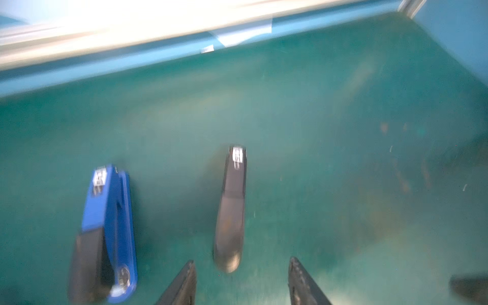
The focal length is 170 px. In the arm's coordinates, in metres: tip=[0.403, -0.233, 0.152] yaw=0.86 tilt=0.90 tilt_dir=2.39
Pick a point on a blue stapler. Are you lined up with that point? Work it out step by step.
Blue stapler: pixel (105, 232)
Going straight down, the gripper lands at: (234, 255)
Error right in the picture ≈ -0.135 m
Error up in the picture ≈ 0.021 m
Picture right, in the arm's axes = (cos(yaw), sin(yaw)) = (cos(0.86), sin(0.86)) = (0.652, 0.758)
Picture up, in the arm's axes = (-sin(yaw), cos(yaw)) = (-0.758, 0.652)
Move = error right × picture right + error up × picture up = -0.135 × (0.652, 0.758) + 0.021 × (-0.758, 0.652) = (-0.104, -0.089) m
Goal = tip + move = (0.403, -0.233) + (-0.104, -0.089) = (0.299, -0.322) m
Distance to move = √((-0.104)² + (-0.089)²) = 0.137 m
Lined up (within 0.02 m)? 0.137 ≥ 0.02, so no
